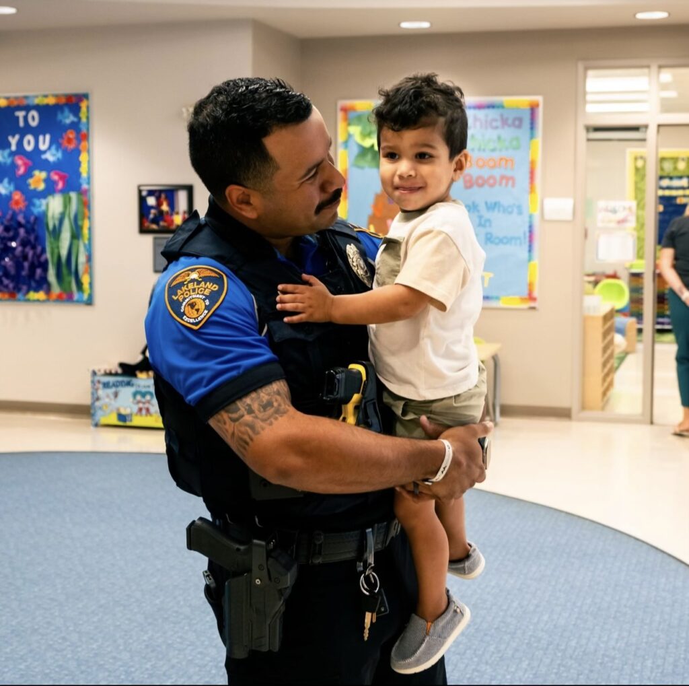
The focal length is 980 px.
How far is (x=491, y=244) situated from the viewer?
7.16 metres

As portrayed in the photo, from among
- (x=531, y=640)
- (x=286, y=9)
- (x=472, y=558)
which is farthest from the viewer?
(x=286, y=9)

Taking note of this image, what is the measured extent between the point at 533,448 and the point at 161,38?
12.2 ft

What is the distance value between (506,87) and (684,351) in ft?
7.45

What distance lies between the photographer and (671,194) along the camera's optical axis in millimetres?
8523

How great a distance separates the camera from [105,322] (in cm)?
709

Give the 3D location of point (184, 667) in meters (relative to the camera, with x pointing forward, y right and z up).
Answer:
(3.04, -0.50, -1.01)

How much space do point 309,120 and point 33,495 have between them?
156 inches

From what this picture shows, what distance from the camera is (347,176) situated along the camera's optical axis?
294 inches

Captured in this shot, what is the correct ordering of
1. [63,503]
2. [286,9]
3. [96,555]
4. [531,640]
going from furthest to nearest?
[286,9] → [63,503] → [96,555] → [531,640]

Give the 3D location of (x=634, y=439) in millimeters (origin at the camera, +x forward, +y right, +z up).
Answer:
(6520, 1940, -643)

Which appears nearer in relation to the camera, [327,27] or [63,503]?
[63,503]

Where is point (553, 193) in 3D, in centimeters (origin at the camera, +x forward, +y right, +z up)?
(710, 152, 109)

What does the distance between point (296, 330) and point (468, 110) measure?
582cm

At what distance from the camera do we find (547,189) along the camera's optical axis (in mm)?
7109

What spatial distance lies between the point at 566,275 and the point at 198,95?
291cm

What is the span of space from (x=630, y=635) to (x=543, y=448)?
289 centimetres

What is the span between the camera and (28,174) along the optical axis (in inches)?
284

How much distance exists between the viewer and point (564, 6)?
6227 mm

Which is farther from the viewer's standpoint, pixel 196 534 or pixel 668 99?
pixel 668 99

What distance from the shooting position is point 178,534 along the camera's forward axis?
437 cm

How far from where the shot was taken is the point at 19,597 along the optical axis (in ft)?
11.9

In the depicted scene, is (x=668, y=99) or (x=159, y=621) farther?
(x=668, y=99)
